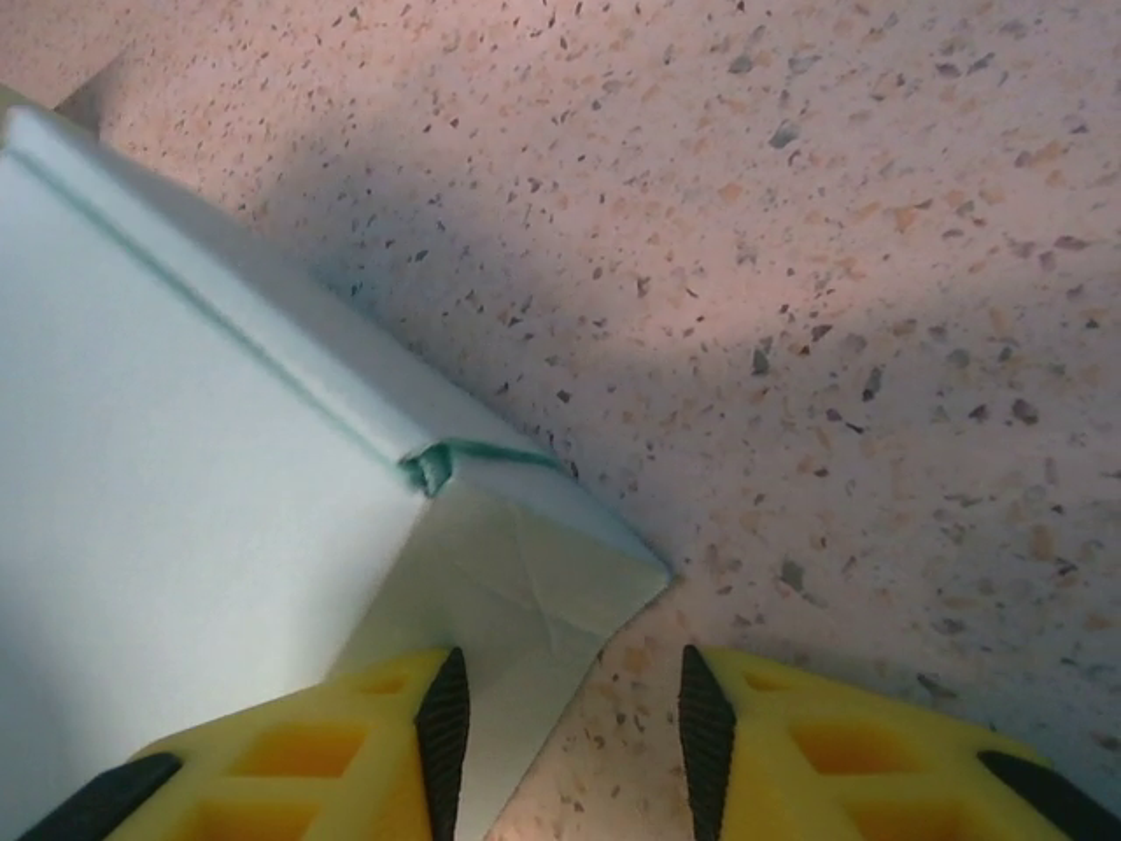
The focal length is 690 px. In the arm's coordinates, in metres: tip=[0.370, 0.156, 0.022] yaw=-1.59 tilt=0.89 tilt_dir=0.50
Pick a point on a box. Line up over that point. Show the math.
Box: at (254, 503)
Going straight down, the gripper lands at: (621, 676)
Offset right in the picture ≈ -0.028 m
Offset up in the picture ≈ 0.022 m
Picture right, in the arm's axes = (cos(yaw), sin(yaw)) = (cos(-1.59), sin(-1.59)) = (-0.019, -1.000)
Picture up, in the arm's axes = (-sin(yaw), cos(yaw)) = (1.000, -0.019)
Move = offset right * picture right + offset up * picture up = -0.028 * (-0.019, -1.000) + 0.022 * (1.000, -0.019) = (0.023, 0.028) m
Target = tip + move = (0.370, 0.156) + (0.023, 0.028) = (0.393, 0.184) m
Length of the move = sqrt(0.023^2 + 0.028^2) = 0.036 m
Lined up before the move (within 0.02 m)? 0.036 >= 0.02, so no
